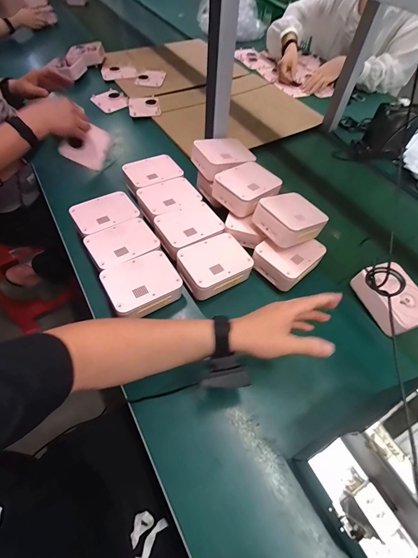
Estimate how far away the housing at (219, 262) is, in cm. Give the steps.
Endpoints: (183, 280), (245, 250)
Actual size ~ 13.5 cm
Apparent size = sqrt((245 - 183)**2 + (280 - 250)**2) = 69 px
Focal length ~ 280 px
Depth = focal length * actual size / apparent size = 280 * 13.5 / 69 = 54.8 cm
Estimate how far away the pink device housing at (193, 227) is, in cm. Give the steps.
Endpoints: (161, 243), (213, 211)
Actual size ~ 13.1 cm
Apparent size = sqrt((213 - 161)**2 + (243 - 211)**2) = 61 px
Depth = focal length * actual size / apparent size = 280 * 13.1 / 61 = 60.1 cm
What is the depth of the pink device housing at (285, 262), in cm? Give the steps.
Endpoints: (252, 254), (325, 254)
Actual size ~ 14.5 cm
Apparent size = 325 - 252 = 73 px
Depth = focal length * actual size / apparent size = 280 * 14.5 / 73 = 55.6 cm
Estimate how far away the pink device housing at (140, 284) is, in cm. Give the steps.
Endpoints: (110, 301), (176, 270)
Actual size ~ 13.7 cm
Apparent size = sqrt((176 - 110)**2 + (301 - 270)**2) = 73 px
Depth = focal length * actual size / apparent size = 280 * 13.7 / 73 = 52.5 cm
